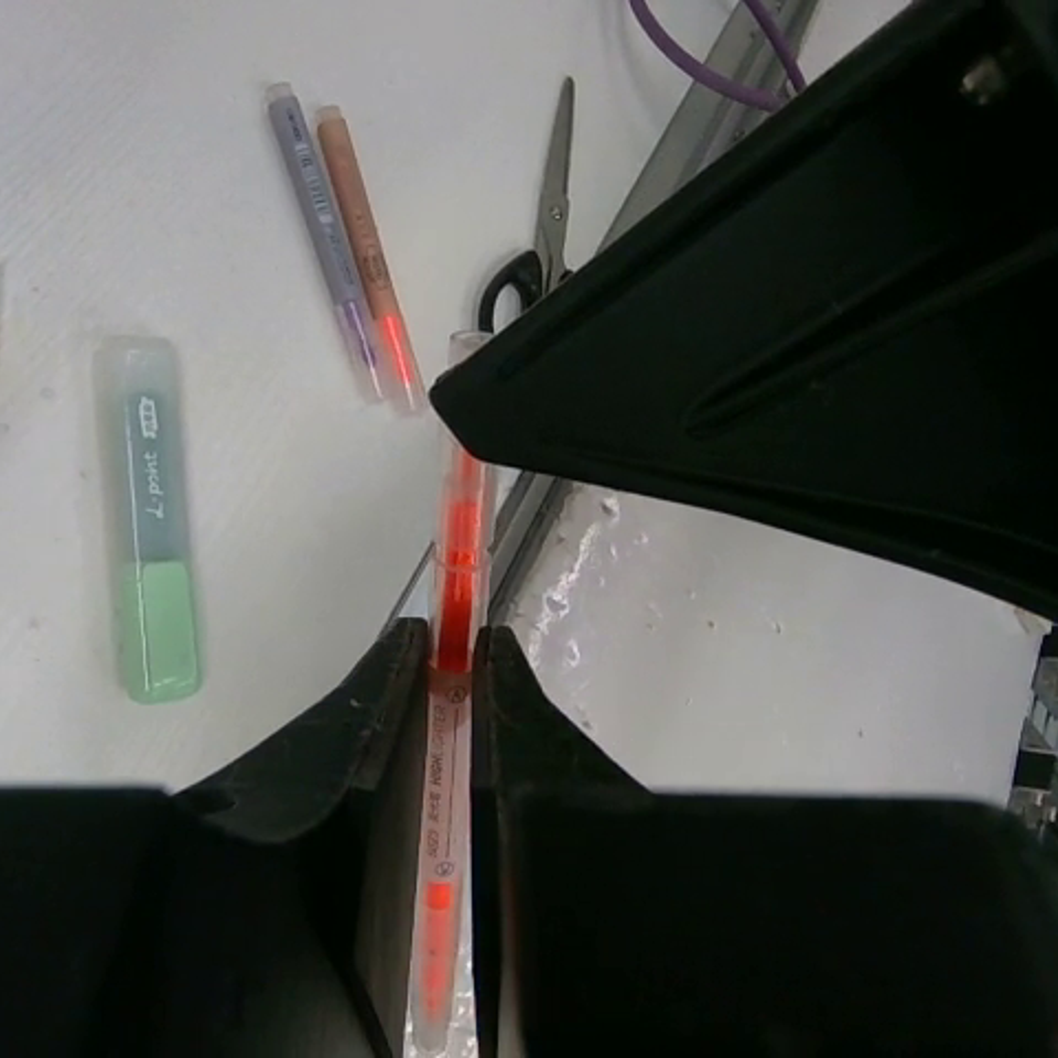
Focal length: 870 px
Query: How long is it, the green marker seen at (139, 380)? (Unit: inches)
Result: 4.6 in
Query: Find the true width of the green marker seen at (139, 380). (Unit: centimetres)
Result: 2.2 cm
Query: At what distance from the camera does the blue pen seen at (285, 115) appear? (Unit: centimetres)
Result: 31.0 cm
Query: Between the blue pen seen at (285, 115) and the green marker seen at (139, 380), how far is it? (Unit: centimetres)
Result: 11.6 cm
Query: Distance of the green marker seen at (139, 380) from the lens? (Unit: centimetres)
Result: 27.4 cm
